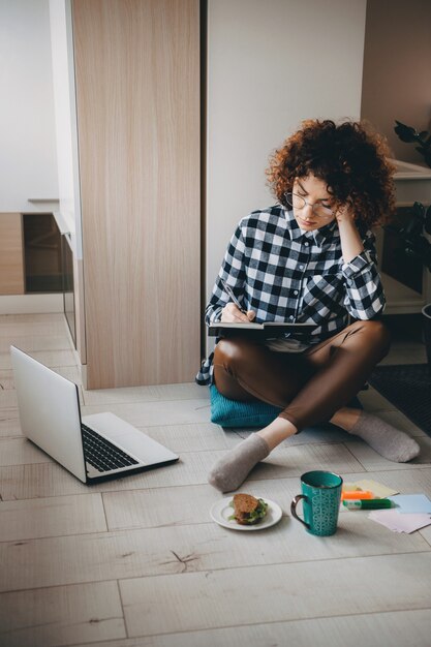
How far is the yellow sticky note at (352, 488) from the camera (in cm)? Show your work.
Edges: (341, 491), (364, 491)
Physical size: about 6.4 cm
Apparent size = 364 - 341 = 23 px
Focal length: about 810 px
Distance from the camera = focal length * physical size / apparent size = 810 * 6.4 / 23 = 225.4 cm
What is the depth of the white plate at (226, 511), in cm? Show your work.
Edges: (209, 512), (282, 516)
Physical size: about 19.2 cm
Apparent size = sqrt((282 - 209)^2 + (516 - 512)^2) = 73 px
Distance from the camera = focal length * physical size / apparent size = 810 * 19.2 / 73 = 213.0 cm
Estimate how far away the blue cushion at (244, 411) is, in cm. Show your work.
Edges: (209, 389), (278, 414)
Physical size: about 24.3 cm
Apparent size = sqrt((278 - 209)^2 + (414 - 389)^2) = 73 px
Distance from the camera = focal length * physical size / apparent size = 810 * 24.3 / 73 = 269.6 cm
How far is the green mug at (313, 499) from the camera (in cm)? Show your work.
Edges: (317, 470), (317, 536)
Physical size: about 16.6 cm
Apparent size = 536 - 470 = 66 px
Distance from the camera = focal length * physical size / apparent size = 810 * 16.6 / 66 = 203.7 cm
